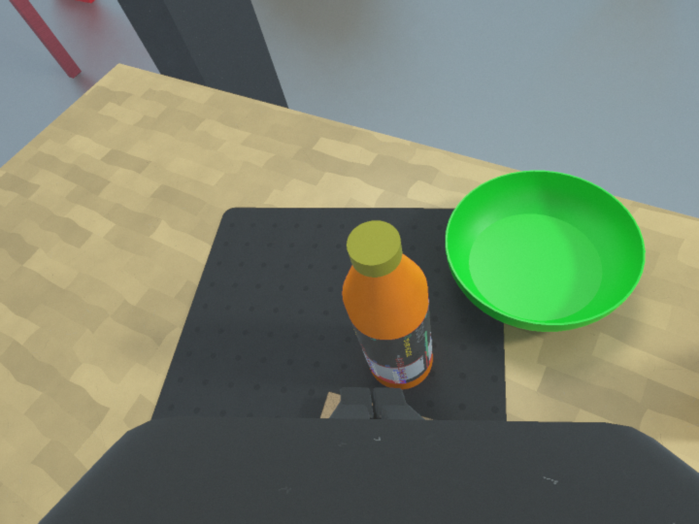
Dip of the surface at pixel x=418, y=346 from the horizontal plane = 90 degrees
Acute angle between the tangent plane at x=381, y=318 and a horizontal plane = 67 degrees
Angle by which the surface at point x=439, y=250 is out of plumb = 90 degrees
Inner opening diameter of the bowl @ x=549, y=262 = 0.153 m
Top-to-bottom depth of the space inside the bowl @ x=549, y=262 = 0.038 m
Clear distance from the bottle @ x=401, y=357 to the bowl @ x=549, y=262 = 0.042 m
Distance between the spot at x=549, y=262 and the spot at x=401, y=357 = 0.182 m
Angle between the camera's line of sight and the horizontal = 56 degrees
